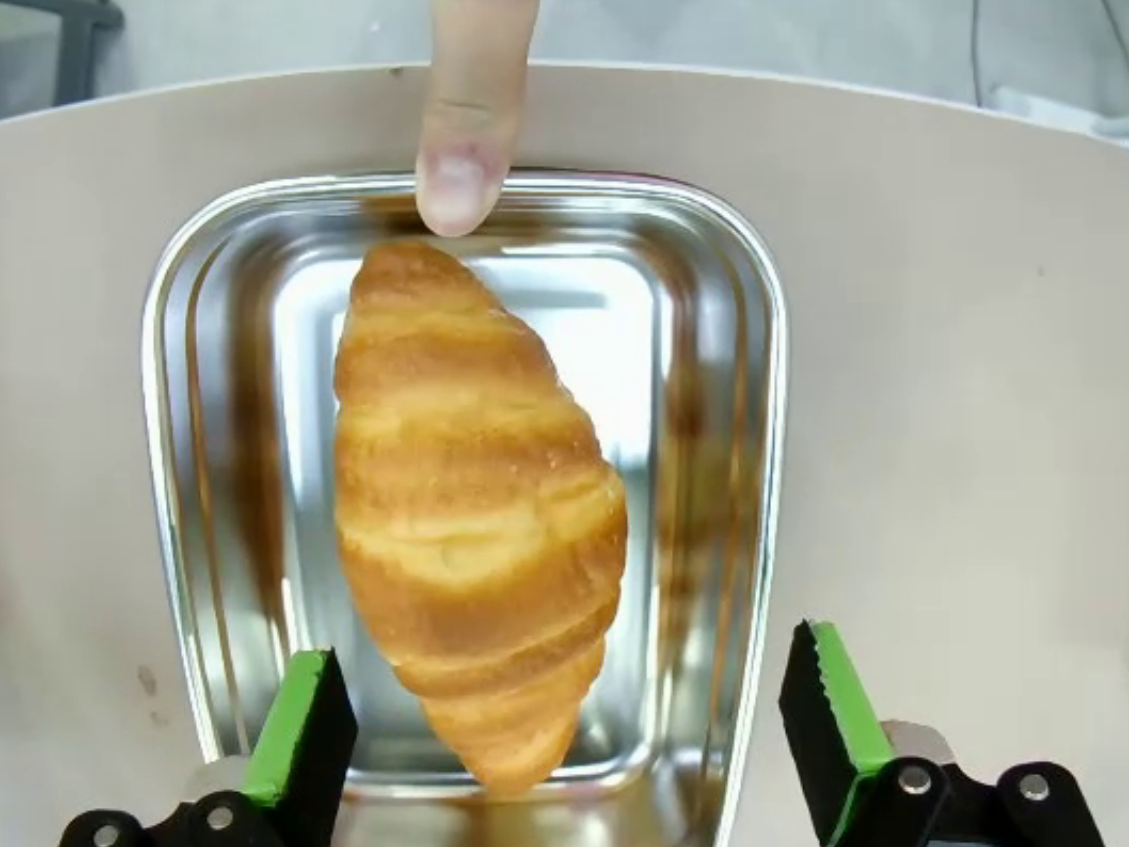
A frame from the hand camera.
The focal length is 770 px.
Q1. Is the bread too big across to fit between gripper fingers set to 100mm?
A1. no

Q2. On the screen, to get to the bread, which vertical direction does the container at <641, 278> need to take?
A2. down

